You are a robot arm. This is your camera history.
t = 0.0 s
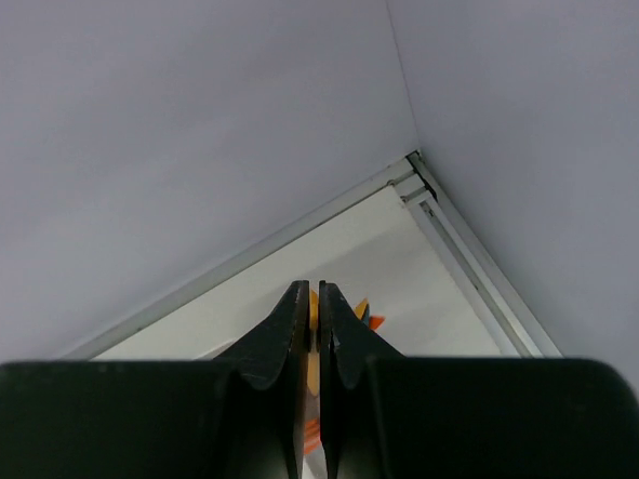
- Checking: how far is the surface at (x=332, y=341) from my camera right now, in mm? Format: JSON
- {"result_mm": 90}
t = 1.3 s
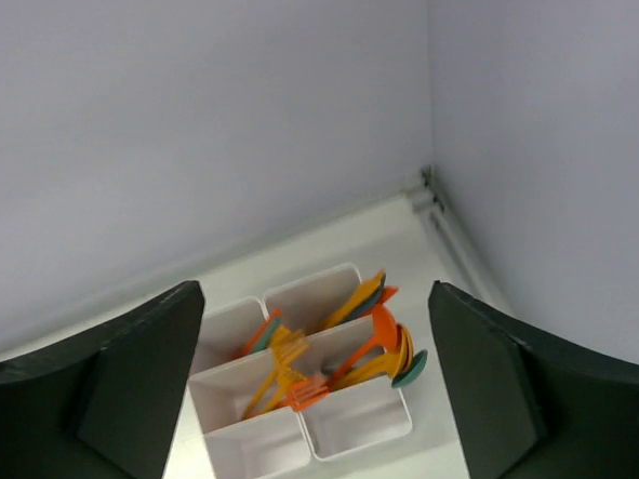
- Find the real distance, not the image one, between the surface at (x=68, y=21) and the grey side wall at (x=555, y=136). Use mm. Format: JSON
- {"result_mm": 383}
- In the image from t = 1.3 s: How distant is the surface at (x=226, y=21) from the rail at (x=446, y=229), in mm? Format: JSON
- {"result_mm": 370}
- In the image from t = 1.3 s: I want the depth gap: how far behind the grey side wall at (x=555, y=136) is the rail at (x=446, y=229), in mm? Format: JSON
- {"result_mm": 270}
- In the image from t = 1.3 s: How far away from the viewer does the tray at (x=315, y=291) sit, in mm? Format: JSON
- {"result_mm": 430}
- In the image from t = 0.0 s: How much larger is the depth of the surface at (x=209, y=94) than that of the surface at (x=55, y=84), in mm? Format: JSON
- {"result_mm": 60}
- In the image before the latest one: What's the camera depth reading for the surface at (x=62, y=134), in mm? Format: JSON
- {"result_mm": 345}
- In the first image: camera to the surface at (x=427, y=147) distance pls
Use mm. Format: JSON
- {"result_mm": 516}
